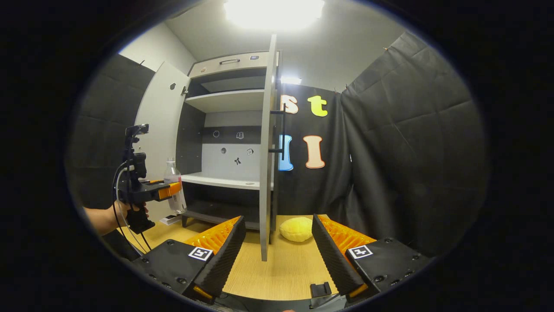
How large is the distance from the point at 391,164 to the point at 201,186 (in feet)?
3.89

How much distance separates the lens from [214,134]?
83.2 cm

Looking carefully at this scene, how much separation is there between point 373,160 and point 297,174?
59.2cm

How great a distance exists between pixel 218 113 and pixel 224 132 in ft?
0.54

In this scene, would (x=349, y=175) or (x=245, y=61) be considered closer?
(x=245, y=61)

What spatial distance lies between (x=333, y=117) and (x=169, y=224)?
1556 millimetres

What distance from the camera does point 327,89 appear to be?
1337 millimetres

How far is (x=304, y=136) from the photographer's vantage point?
3.579ft

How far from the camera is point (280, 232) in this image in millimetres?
625

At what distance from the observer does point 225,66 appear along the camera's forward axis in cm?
53.2

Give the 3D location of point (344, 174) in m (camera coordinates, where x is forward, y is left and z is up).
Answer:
(1.049, -0.567, -0.153)

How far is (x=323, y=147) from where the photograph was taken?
3.576 feet

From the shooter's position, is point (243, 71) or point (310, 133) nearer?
point (243, 71)

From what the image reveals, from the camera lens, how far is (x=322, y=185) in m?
1.06

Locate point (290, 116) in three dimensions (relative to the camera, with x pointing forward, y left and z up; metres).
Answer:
(1.104, -0.116, 0.396)

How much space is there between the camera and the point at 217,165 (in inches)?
32.98

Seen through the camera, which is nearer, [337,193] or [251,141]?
[251,141]

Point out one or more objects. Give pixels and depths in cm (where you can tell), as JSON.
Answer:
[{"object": "yellow round coaster", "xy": [296, 229], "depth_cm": 58.8}, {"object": "bottle", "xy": [172, 175], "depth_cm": 32.9}, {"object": "wooden table", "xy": [285, 268]}, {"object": "small black clip", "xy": [320, 289]}]
